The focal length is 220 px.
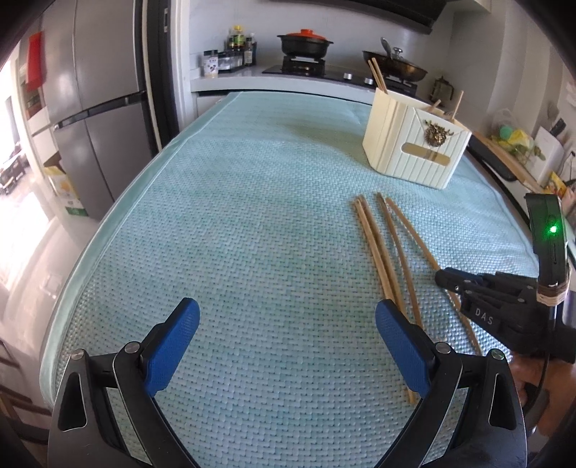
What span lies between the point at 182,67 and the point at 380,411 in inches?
35.87

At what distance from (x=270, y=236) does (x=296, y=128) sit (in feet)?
0.982

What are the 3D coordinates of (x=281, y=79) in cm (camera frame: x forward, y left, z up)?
(60.4, 1.5, 52.7)

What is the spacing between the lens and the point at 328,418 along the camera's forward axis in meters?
0.114

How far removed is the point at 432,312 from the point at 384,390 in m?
0.093

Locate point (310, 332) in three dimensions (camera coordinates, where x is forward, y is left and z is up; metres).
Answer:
(0.161, -0.019, -0.073)

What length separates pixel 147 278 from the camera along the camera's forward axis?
0.177 m

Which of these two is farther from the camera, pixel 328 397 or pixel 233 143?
pixel 233 143

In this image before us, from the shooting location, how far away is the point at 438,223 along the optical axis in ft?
0.857

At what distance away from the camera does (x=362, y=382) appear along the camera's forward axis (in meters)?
0.133

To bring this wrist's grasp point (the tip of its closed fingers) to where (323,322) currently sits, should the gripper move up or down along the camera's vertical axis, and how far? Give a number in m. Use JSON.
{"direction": "down", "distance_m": 0.033}

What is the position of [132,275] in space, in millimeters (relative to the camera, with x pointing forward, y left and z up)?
(177, 149, -36)

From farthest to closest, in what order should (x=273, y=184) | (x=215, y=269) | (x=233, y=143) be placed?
(x=233, y=143) → (x=273, y=184) → (x=215, y=269)

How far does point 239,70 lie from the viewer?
0.769 metres

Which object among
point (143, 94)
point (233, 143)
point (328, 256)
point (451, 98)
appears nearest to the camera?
point (328, 256)

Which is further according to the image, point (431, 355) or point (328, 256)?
point (328, 256)

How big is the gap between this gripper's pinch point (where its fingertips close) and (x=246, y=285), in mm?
64

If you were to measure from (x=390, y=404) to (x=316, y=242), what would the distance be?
0.166m

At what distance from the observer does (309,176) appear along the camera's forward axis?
0.989 ft

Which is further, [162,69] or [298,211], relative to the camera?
[162,69]

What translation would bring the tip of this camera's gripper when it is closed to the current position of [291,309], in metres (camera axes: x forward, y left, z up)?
(0.043, -0.005, -0.023)

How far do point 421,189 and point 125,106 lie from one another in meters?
1.015

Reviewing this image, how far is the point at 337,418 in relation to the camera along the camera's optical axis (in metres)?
0.114

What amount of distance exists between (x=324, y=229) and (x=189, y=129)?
37.6 centimetres

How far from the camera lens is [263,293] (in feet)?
0.596

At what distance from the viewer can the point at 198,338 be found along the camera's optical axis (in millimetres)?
149

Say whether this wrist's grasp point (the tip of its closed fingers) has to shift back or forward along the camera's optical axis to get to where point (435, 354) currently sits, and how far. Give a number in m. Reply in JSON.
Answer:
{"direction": "back", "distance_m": 0.070}
